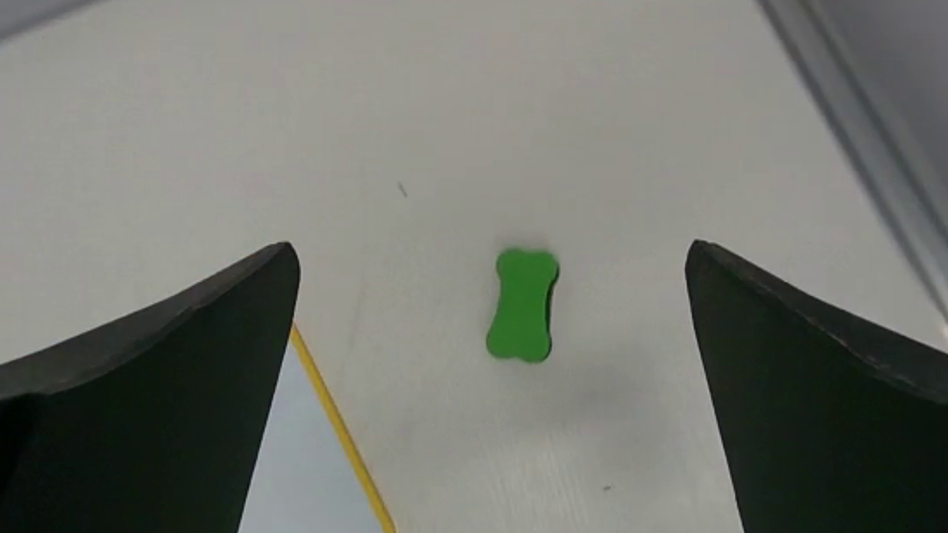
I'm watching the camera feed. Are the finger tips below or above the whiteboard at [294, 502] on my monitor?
above
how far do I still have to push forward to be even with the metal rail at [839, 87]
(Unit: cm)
27.7 cm
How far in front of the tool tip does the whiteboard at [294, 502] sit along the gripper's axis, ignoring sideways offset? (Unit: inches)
1.4 in
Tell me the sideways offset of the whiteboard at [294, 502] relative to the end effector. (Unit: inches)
left by 5.1 in
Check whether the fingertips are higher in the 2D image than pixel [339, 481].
yes
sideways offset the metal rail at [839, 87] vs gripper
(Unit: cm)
right by 24.9 cm
